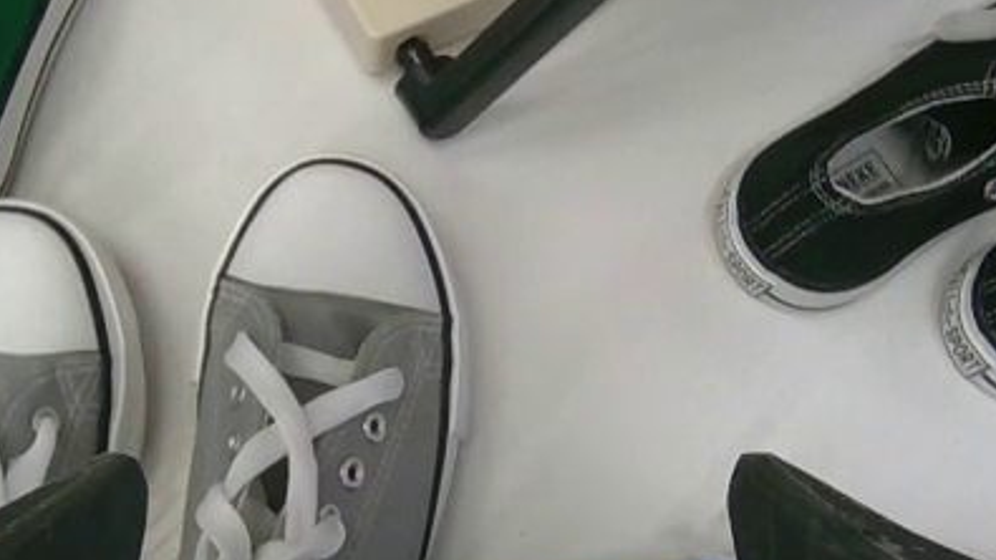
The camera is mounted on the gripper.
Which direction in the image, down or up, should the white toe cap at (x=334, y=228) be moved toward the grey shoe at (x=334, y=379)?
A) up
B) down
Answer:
B
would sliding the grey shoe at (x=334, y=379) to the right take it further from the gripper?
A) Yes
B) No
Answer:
B
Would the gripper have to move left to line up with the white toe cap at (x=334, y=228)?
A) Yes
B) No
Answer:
A
